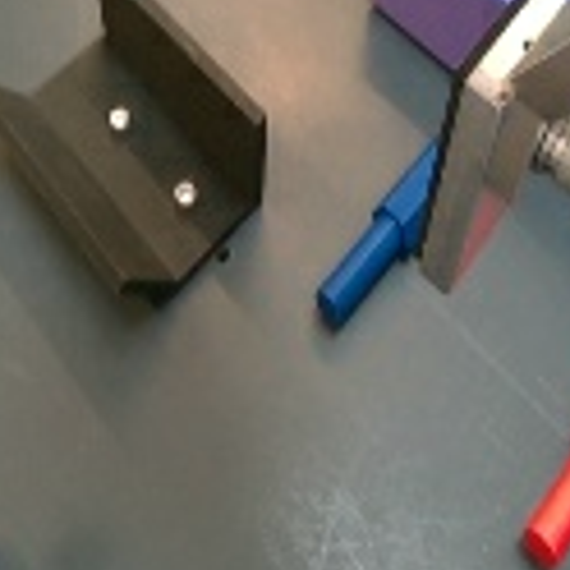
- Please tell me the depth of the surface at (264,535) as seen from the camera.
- It's about 0.29 metres away.
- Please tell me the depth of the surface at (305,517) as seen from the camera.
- It's about 0.30 metres away.
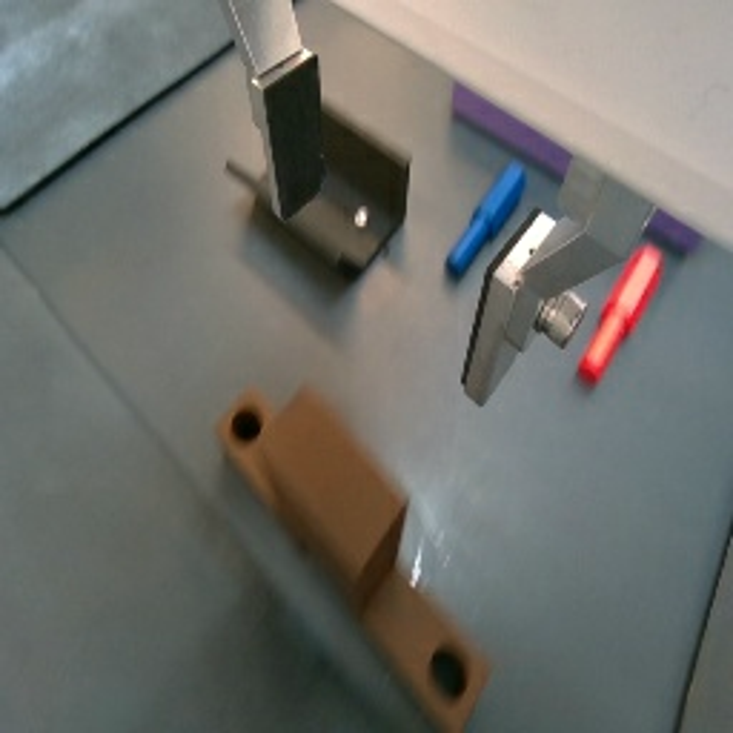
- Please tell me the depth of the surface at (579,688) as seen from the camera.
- It's about 0.24 metres away.
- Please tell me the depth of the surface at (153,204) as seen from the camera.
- It's about 0.39 metres away.
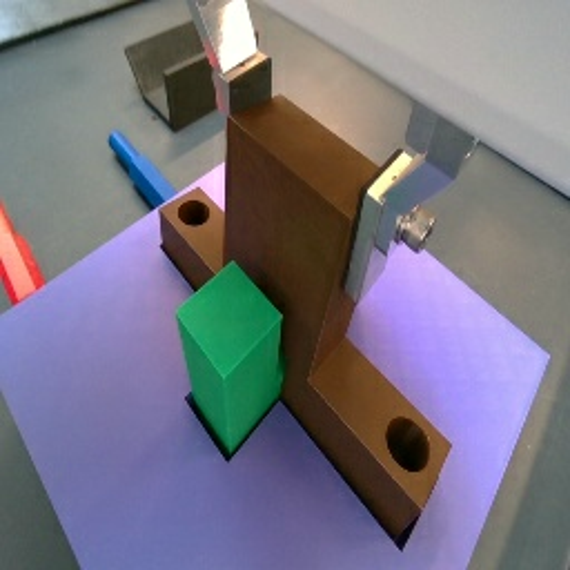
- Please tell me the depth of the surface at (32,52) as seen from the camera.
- It's about 0.42 metres away.
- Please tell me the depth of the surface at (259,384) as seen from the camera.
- It's about 0.15 metres away.
